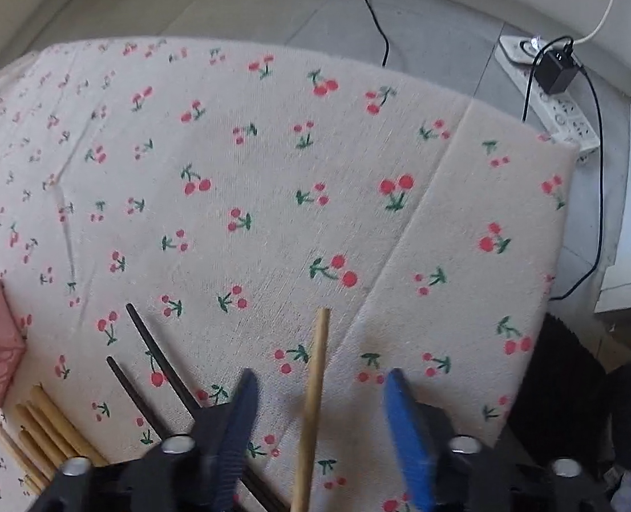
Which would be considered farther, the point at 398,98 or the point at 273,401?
the point at 398,98

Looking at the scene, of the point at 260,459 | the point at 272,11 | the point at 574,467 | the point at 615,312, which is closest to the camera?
the point at 574,467

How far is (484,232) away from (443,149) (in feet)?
0.117

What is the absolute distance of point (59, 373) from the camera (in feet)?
0.406

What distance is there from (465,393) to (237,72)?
0.540 ft

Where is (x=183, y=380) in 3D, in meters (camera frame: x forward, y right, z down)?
(0.117, -0.048, 0.044)

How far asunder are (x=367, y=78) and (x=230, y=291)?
0.342ft

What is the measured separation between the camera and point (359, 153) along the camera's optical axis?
0.422 ft

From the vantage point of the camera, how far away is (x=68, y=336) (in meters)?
0.127

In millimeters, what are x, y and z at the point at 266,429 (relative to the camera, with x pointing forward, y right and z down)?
(109, -17, 59)

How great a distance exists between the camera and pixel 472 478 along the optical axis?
0.196 feet

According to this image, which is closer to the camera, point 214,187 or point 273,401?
point 273,401

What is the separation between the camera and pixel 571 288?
0.356 meters

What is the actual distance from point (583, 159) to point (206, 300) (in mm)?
519

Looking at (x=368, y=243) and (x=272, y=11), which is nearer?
(x=368, y=243)

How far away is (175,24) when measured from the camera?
0.540 m

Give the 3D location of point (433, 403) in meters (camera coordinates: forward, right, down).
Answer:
(0.105, 0.039, 0.048)

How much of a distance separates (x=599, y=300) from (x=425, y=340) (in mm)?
407

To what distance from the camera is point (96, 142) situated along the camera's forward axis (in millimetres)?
151

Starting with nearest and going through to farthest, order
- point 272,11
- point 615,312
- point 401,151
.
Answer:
point 401,151
point 615,312
point 272,11

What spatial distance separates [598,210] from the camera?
0.372m

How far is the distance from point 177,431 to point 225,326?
0.045 metres

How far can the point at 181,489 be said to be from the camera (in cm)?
6.0
